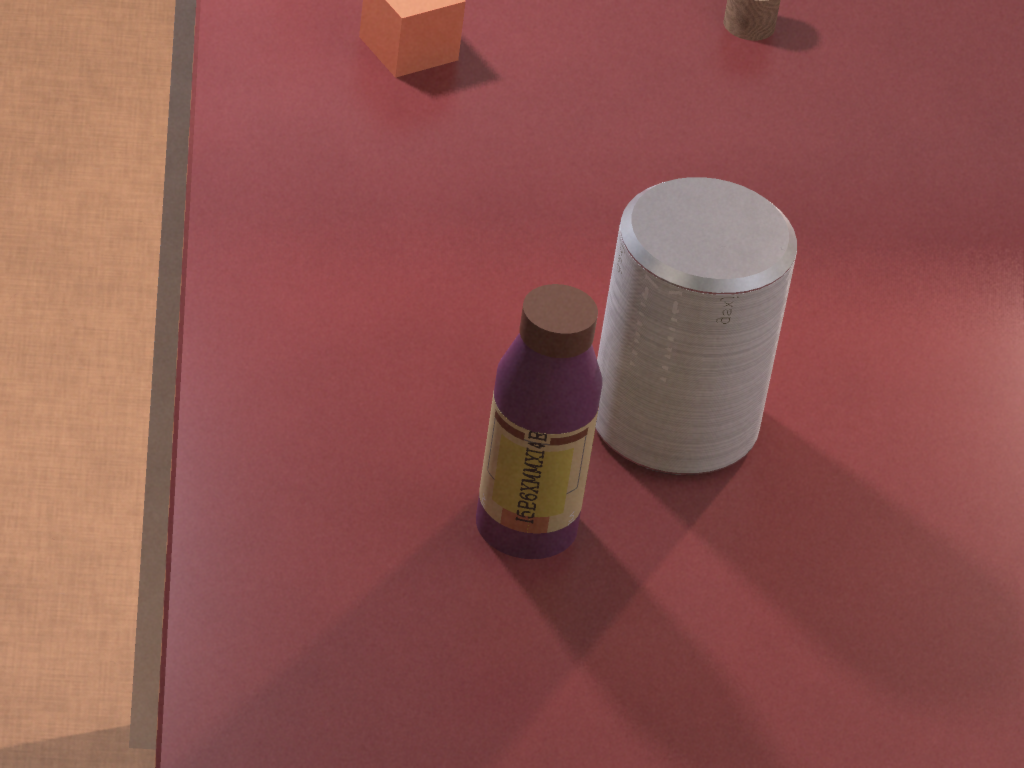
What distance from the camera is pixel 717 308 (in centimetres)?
152.8

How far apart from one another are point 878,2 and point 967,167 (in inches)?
5.22

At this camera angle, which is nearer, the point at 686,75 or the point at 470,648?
the point at 470,648

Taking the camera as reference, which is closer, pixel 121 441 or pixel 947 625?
pixel 947 625

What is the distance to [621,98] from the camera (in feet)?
5.870

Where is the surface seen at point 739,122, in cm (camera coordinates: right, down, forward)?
(10.9, -12.5, 178.5)

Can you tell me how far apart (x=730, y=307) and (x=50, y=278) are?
1.257m

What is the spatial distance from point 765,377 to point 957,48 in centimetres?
33.8

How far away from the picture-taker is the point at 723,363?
1550mm

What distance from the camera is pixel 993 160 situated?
178.5 centimetres

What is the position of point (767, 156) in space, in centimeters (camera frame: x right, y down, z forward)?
(12.1, -10.8, 176.8)

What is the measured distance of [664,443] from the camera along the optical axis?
1579 mm

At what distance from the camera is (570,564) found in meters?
1.547

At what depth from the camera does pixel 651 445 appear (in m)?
1.581

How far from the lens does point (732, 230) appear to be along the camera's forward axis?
1547mm

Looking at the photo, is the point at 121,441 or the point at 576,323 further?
the point at 121,441

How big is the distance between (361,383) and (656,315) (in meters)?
0.150

